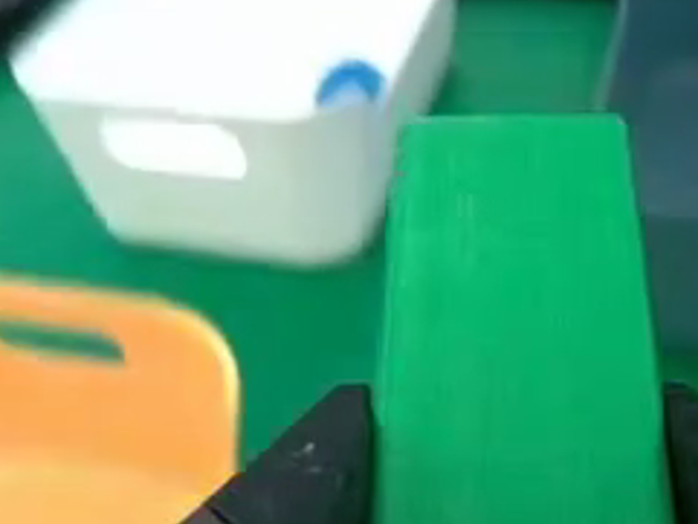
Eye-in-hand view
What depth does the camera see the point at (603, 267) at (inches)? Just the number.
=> 4.1
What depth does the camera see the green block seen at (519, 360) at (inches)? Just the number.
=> 3.9
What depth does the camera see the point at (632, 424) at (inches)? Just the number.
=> 3.6
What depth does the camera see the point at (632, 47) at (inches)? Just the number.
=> 15.9
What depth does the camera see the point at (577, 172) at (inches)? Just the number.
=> 4.4
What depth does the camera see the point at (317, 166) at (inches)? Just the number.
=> 13.5
